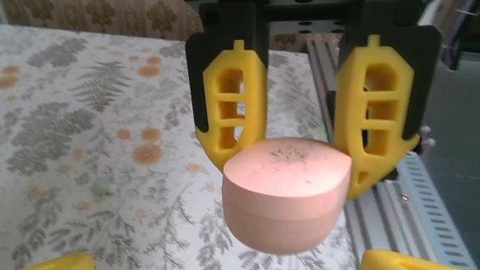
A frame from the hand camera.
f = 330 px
What's the grasp width for the pink oval plastic charging case?
Maybe 4.1 cm.

Work out how far the pink oval plastic charging case is from the camera's viewpoint.
10.0 cm.

